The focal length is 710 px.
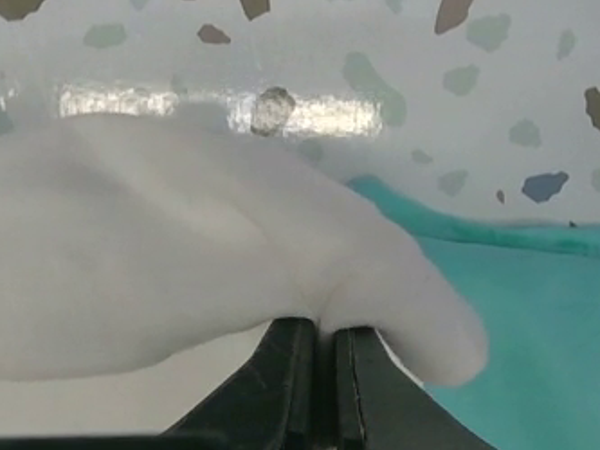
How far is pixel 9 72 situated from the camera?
24.0 cm

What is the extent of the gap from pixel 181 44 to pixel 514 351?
0.526 ft

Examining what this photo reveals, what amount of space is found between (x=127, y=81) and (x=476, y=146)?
0.130 metres

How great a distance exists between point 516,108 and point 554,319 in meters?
0.081

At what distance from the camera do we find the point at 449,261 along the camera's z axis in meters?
0.249

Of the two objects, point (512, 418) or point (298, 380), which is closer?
point (298, 380)

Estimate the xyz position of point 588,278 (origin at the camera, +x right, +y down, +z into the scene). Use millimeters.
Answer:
(108, 20, 260)

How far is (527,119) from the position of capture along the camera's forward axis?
270mm

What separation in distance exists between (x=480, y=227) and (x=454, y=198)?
0.049 ft

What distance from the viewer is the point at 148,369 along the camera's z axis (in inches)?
10.12

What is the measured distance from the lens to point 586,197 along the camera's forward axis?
10.92 inches

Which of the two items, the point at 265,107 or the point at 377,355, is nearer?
the point at 377,355

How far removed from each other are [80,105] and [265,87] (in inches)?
2.51

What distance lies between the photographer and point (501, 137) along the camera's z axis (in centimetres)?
26.9

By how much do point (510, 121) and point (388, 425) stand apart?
210 millimetres

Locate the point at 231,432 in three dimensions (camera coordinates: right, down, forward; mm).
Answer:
(-8, 23, 79)

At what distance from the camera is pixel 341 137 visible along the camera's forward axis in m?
0.260

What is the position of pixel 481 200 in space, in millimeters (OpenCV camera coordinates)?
(70, -9, 271)

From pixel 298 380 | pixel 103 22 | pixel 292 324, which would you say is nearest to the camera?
pixel 298 380

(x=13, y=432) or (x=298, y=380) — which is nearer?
(x=298, y=380)

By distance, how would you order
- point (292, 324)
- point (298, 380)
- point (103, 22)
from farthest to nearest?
1. point (103, 22)
2. point (292, 324)
3. point (298, 380)

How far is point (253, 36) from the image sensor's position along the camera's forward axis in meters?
0.251

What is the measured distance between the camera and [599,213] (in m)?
0.279
